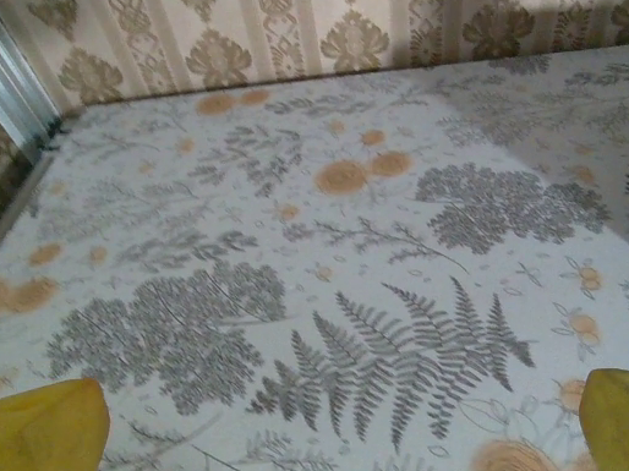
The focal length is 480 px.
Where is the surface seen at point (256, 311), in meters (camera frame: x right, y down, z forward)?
(-0.037, 0.048, 0.307)

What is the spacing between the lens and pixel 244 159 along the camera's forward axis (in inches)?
16.36

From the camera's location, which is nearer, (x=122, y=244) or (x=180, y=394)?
(x=180, y=394)

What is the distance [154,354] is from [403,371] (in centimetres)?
15.1

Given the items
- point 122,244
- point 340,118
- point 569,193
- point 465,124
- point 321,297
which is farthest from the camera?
point 340,118

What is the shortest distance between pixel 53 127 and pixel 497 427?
1.771 feet

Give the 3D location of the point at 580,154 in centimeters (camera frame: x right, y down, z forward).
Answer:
(20.4, -6.2, 35.5)

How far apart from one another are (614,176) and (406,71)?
0.22 m

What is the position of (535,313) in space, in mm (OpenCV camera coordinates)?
(129, 46, 274)

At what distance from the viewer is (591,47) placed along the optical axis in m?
0.46

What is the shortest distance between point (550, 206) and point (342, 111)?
20.4 cm

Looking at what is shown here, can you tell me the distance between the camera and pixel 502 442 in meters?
0.23

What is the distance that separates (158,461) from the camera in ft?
0.83

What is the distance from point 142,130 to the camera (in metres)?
0.47

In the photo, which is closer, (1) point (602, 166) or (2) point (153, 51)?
(1) point (602, 166)

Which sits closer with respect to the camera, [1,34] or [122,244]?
[122,244]

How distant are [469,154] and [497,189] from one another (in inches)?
1.72

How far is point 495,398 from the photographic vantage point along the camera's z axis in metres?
0.25

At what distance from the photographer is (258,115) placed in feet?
1.50

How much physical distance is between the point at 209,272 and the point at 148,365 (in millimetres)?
73

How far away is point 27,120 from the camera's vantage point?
0.53 m

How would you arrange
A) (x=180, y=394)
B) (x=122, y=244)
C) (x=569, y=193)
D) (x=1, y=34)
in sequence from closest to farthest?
(x=180, y=394) < (x=569, y=193) < (x=122, y=244) < (x=1, y=34)

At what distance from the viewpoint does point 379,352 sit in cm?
27.4
